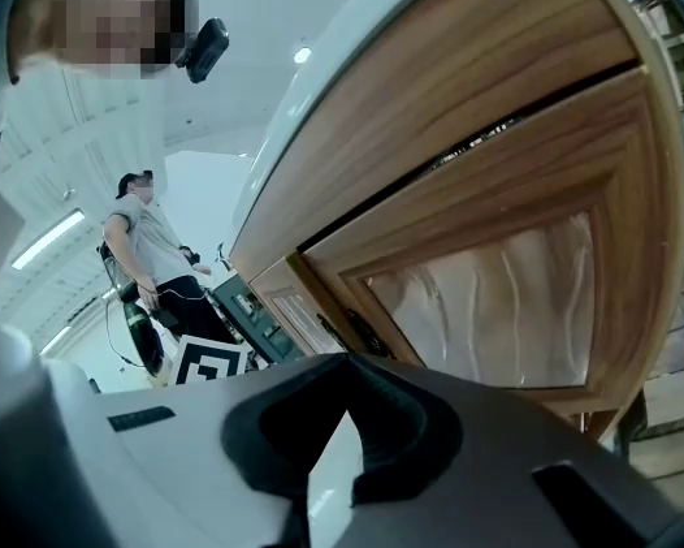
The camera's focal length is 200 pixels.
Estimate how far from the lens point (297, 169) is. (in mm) approx. 145 mm
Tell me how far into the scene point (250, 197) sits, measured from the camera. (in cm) approx. 21.4 cm
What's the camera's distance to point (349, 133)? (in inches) approx. 4.0 in
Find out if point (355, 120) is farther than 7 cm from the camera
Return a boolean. true
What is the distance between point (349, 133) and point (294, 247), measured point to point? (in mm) approx. 140 mm
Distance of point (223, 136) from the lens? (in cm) approx. 512.8 cm
